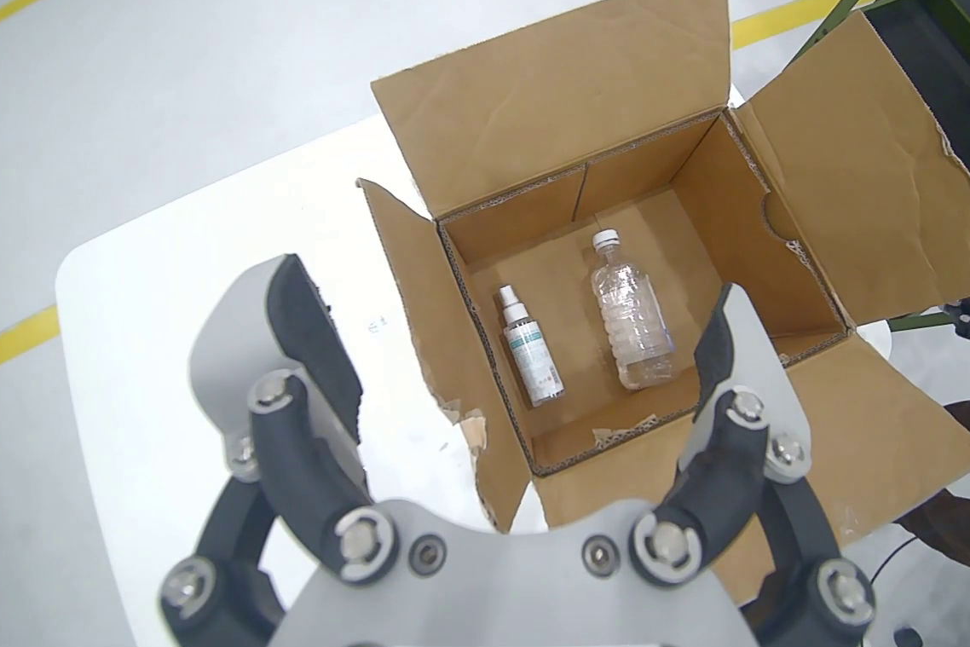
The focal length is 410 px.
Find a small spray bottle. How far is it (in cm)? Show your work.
Location: (523, 337)
Opposite edges: (504, 286), (549, 399)
Apparent size = √((549 - 504)² + (399 - 286)²) = 122 px
Physical size ≈ 13.7 cm
Depth = focal length · physical size / apparent size = 410 · 13.7 / 122 = 46.0 cm
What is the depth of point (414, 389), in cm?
48.9
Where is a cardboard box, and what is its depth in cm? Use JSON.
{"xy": [830, 197], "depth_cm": 34.2}
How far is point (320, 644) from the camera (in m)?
0.049
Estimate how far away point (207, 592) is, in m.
0.061
